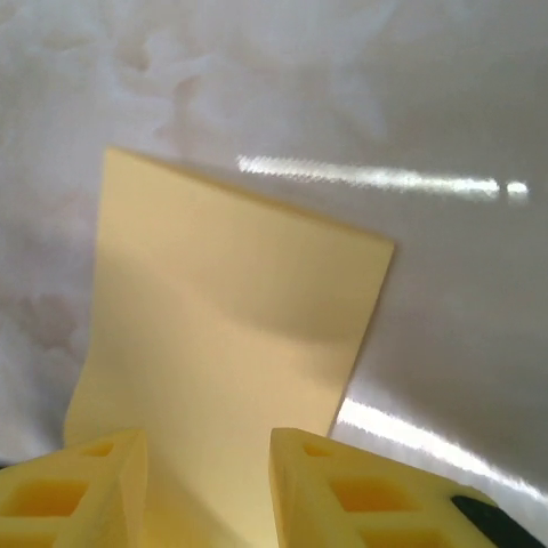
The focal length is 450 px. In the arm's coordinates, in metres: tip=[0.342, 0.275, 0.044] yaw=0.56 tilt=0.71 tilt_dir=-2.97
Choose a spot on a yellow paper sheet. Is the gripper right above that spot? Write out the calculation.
Yellow paper sheet: pixel (235, 297)
Going straight down, the gripper lands at: (287, 391)
Error right in the picture ≈ -0.016 m
Error up in the picture ≈ 0.023 m
Picture right, in the arm's axes = (cos(yaw), sin(yaw)) = (cos(0.56), sin(0.56)) = (0.847, 0.531)
Picture up, in the arm's axes = (-sin(yaw), cos(yaw)) = (-0.531, 0.847)
Move = error right × picture right + error up × picture up = -0.016 × (0.847, 0.531) + 0.023 × (-0.531, 0.847) = (-0.026, 0.011) m
Target = tip + move = (0.342, 0.275) + (-0.026, 0.011) = (0.316, 0.286) m
Length of the move = √((-0.026)² + 0.011²) = 0.028 m
Lined up (within 0.02 m)? 0.028 ≥ 0.02, so no
